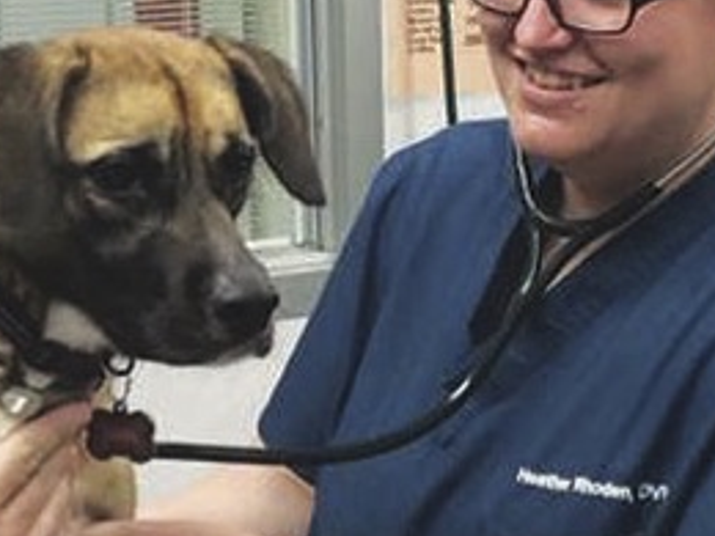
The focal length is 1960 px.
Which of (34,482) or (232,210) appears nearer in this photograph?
(34,482)

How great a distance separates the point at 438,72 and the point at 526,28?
4.36 feet

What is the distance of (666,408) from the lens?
1.26m

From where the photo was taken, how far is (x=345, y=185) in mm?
2492

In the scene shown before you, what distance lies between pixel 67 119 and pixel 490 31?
0.30 m

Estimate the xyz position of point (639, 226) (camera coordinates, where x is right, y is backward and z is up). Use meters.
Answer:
(0.19, -1.34, 0.03)

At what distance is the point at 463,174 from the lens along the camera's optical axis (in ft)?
5.01

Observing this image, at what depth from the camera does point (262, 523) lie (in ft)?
5.07

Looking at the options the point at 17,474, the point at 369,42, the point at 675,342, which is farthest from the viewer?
the point at 369,42

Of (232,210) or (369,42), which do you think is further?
(369,42)

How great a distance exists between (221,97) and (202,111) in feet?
0.09

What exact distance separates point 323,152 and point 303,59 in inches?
4.8

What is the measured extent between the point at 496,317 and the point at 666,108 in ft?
0.67

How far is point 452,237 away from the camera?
1.49m

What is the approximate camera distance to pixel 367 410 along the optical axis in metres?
1.46

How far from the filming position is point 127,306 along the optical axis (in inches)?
49.1

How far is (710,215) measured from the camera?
1323mm

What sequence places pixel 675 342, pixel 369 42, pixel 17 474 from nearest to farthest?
pixel 17 474, pixel 675 342, pixel 369 42

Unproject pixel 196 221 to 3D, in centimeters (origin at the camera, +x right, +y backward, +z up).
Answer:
(-11, -128, 3)

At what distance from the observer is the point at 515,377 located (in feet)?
4.45

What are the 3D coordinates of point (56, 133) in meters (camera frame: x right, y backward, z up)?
(-0.19, -1.21, 0.08)

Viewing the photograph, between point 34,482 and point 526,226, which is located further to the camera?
point 526,226

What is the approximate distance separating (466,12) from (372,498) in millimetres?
1276
